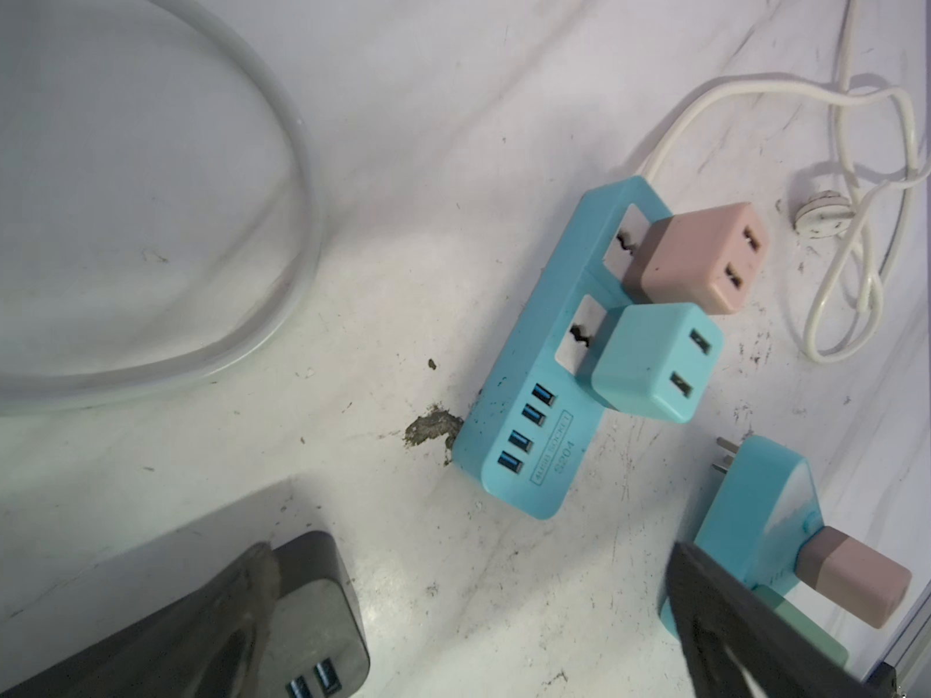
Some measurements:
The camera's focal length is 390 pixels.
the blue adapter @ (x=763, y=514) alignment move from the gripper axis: right by 175 mm, down by 105 mm
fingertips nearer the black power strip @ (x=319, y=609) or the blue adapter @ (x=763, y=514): the black power strip
